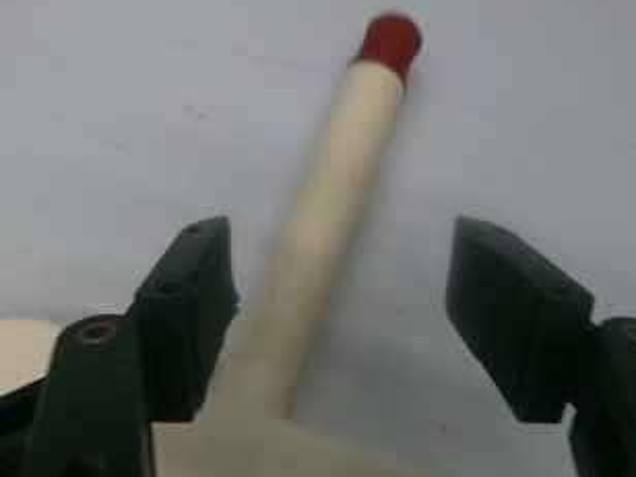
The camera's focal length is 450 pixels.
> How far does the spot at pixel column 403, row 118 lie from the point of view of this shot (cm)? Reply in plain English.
I'd estimate 17.6 centimetres.
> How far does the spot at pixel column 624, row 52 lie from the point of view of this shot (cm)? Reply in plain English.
I'd estimate 19.7 centimetres.
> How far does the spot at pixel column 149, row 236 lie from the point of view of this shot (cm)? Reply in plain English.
I'd estimate 15.0 centimetres.
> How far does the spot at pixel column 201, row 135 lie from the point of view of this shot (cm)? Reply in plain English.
I'd estimate 16.7 centimetres.
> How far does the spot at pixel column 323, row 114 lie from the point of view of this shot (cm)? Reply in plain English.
I'd estimate 17.4 centimetres.
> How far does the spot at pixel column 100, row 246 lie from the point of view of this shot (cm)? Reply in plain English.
I'd estimate 14.7 centimetres.
